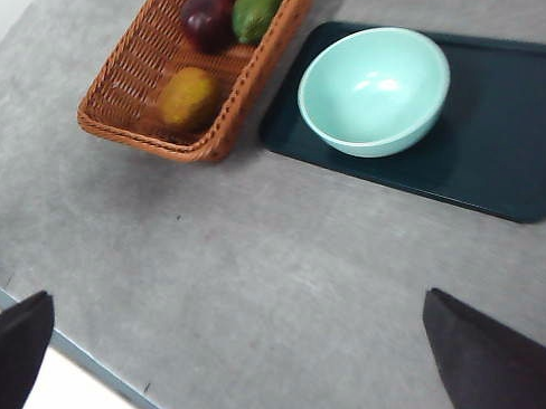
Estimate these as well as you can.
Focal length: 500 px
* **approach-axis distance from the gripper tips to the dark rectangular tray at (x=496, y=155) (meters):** 0.284
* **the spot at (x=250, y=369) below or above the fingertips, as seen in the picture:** below
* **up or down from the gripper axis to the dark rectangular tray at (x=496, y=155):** down
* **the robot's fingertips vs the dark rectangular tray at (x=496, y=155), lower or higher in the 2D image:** lower
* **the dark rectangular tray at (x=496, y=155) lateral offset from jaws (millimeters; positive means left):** -207
